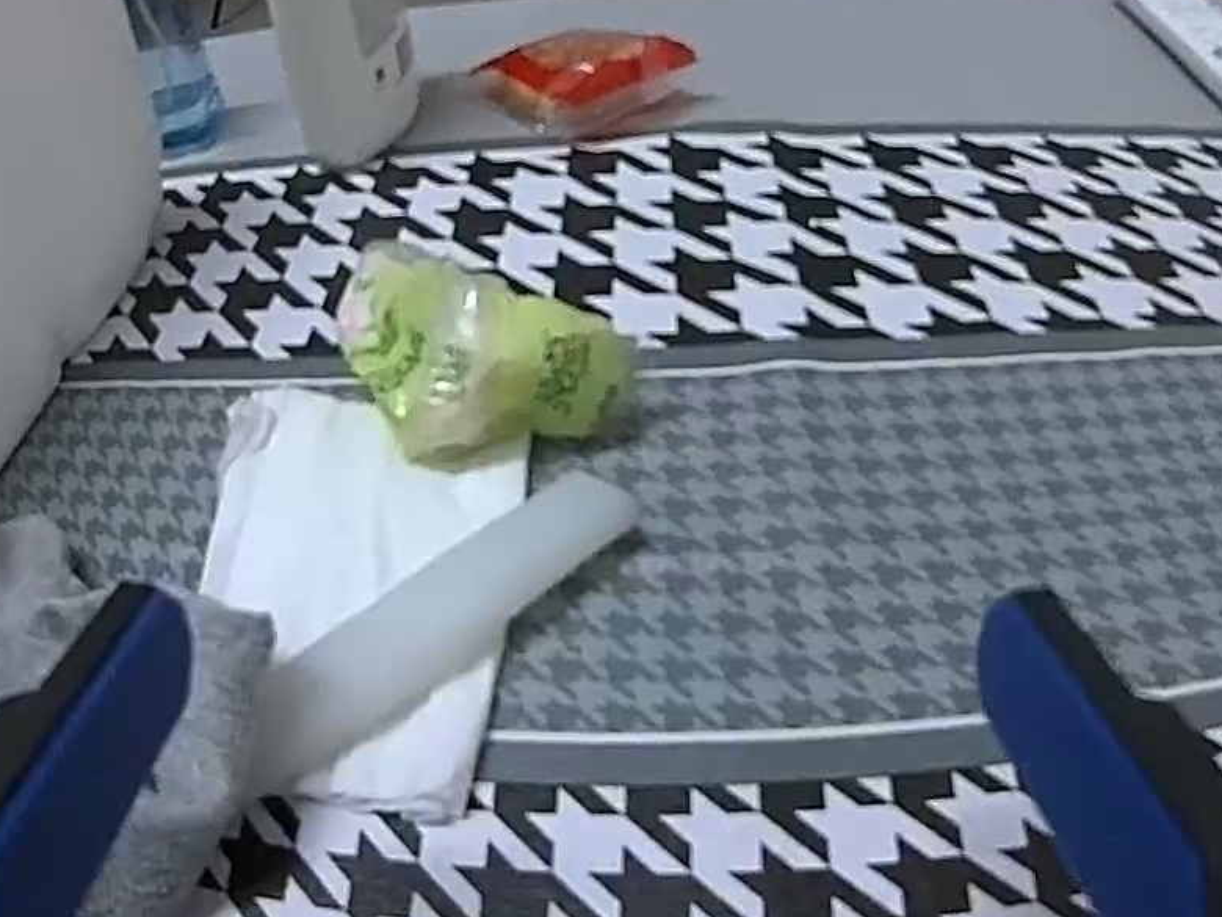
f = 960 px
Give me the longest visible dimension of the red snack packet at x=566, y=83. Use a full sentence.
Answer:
Lengthwise, the red snack packet at x=566, y=83 comes in at around 6.7 cm.
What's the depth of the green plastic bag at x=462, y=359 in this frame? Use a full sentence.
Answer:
The camera sees the green plastic bag at x=462, y=359 at a depth of 21.2 cm.
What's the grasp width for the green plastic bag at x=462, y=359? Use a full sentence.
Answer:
The span of the green plastic bag at x=462, y=359 from edge to edge is 4.3 cm.
